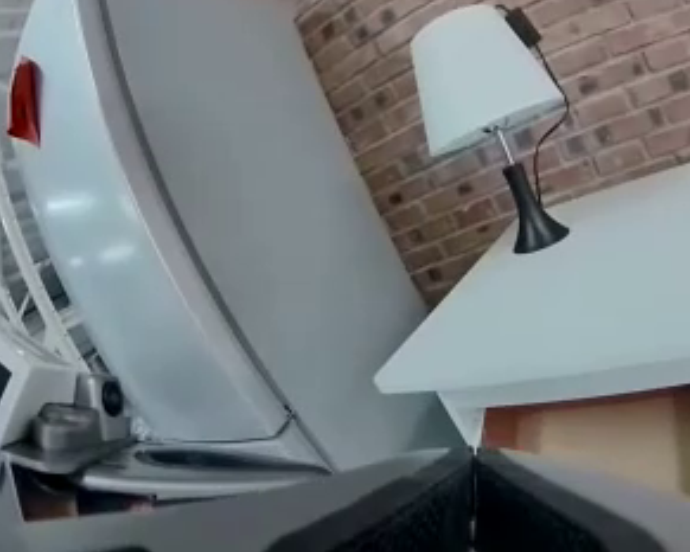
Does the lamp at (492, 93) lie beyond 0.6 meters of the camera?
No
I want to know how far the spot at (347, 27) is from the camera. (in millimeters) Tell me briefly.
The camera sees the spot at (347, 27) at a depth of 827 millimeters.
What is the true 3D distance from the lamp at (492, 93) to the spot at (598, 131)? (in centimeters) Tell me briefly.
The lamp at (492, 93) and the spot at (598, 131) sit about 41.3 centimeters from each other.
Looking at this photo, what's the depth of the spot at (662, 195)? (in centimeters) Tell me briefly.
The camera sees the spot at (662, 195) at a depth of 39.6 centimeters.
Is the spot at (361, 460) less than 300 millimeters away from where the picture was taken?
No
